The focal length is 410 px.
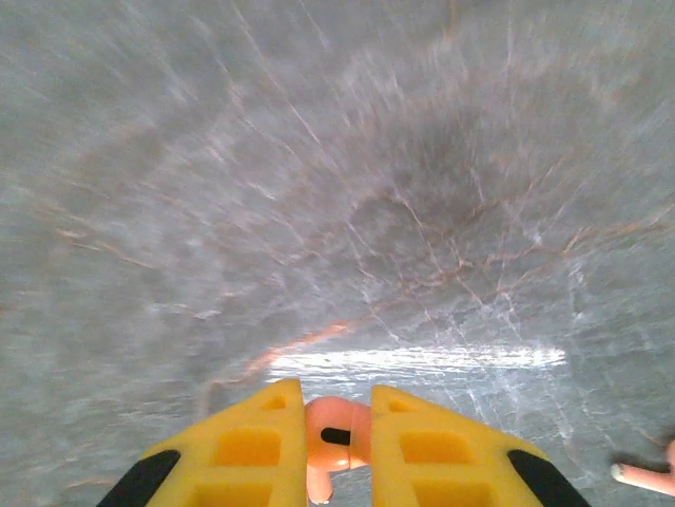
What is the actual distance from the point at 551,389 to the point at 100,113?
206mm

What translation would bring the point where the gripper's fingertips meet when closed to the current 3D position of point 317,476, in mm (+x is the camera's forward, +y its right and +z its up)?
(-3, -6, -15)

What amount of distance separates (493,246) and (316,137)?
2.89 inches

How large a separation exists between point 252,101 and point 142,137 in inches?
1.98

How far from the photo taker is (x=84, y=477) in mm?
218

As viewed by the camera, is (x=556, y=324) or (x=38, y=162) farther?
(x=38, y=162)

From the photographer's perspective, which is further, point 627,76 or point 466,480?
point 627,76

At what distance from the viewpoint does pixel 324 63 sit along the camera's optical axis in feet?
0.47

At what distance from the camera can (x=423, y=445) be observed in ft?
0.23

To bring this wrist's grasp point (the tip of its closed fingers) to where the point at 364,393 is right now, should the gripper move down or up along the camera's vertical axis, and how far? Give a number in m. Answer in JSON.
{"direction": "down", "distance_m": 0.023}

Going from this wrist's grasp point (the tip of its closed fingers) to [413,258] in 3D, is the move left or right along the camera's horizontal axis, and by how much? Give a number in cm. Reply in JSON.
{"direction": "right", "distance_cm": 2.6}

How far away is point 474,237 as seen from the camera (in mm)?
144

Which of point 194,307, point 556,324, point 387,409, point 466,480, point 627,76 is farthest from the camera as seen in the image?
point 194,307

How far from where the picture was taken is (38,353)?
20.6cm

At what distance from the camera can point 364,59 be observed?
140 millimetres

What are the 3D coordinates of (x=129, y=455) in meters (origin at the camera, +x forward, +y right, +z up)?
(0.207, -0.108, -0.104)

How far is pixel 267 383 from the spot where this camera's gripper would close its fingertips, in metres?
0.09

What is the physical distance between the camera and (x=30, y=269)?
0.20 metres

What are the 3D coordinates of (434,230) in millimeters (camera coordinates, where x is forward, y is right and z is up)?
(147, 33, 7)

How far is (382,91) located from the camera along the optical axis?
0.461 feet

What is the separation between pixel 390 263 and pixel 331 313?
0.03 m

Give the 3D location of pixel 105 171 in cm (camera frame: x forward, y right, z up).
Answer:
(17.3, -10.0, 3.3)

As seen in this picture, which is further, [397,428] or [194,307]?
[194,307]

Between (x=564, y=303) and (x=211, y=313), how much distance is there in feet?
0.45

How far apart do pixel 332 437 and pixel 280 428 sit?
0.02 meters

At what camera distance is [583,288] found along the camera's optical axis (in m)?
0.14

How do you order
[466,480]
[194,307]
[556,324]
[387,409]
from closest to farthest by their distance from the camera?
[466,480], [387,409], [556,324], [194,307]
